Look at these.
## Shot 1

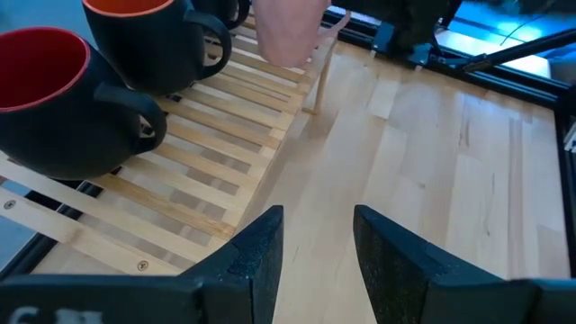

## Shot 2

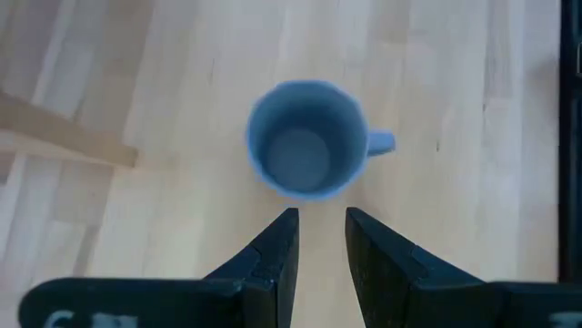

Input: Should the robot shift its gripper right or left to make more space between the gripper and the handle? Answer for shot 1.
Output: right
